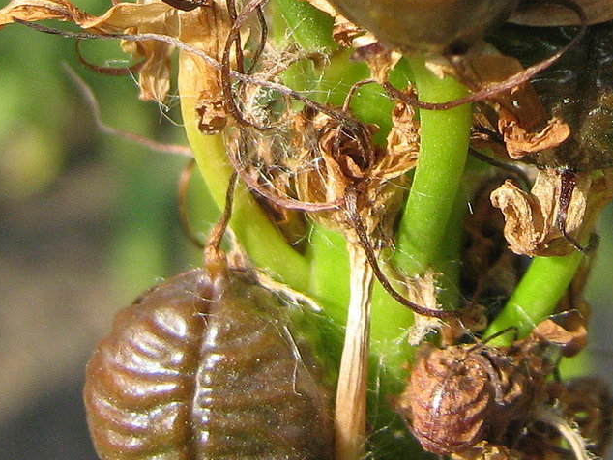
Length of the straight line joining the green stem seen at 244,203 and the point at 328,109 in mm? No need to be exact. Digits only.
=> 8
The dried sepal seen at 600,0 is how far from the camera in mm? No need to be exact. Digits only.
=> 54
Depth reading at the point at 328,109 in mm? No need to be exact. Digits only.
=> 61
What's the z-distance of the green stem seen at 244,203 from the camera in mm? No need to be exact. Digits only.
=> 67
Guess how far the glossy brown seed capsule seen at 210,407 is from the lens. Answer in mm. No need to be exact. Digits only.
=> 60
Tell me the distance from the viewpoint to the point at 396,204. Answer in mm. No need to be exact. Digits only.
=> 63
